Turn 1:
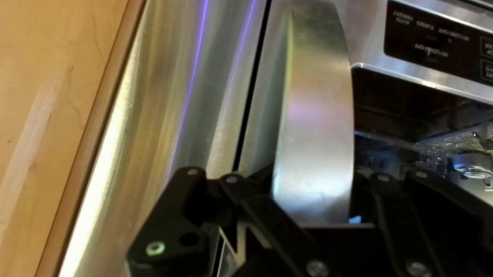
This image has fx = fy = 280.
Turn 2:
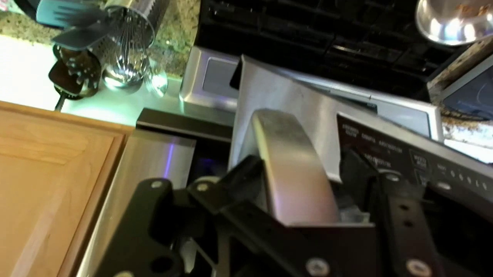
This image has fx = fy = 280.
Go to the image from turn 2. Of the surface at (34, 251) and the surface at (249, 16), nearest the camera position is the surface at (34, 251).
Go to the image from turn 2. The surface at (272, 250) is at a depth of 3.0 in.
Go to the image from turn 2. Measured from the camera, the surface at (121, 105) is 30.2 in away.
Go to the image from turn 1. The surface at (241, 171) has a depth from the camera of 6.3 in.
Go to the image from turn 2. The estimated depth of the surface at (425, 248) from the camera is 3.0 in.
